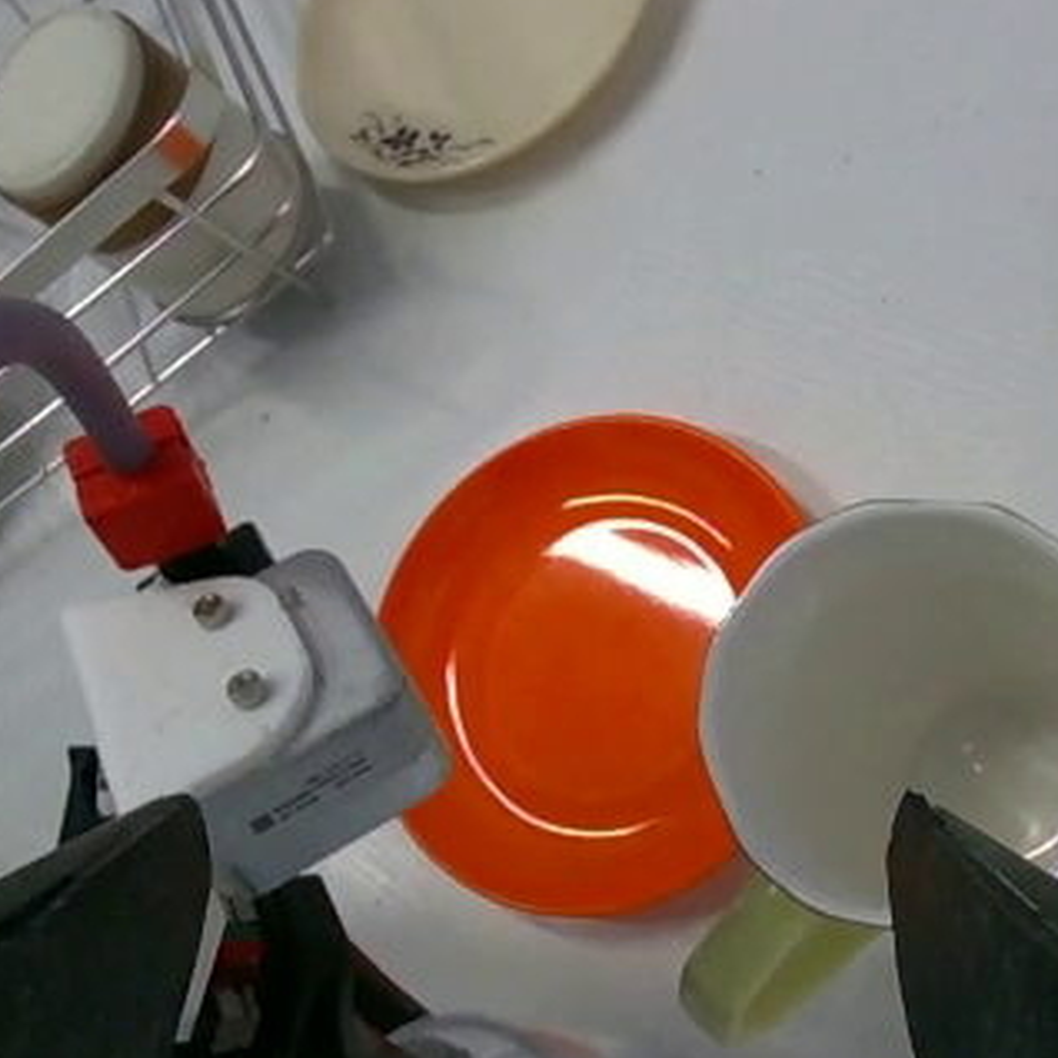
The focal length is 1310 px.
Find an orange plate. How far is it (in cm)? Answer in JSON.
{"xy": [580, 660], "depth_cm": 39.7}
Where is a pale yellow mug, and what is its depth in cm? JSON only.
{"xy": [763, 956], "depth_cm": 26.0}
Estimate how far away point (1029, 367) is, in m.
0.36
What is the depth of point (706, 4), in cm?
43.9
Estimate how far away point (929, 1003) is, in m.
0.13
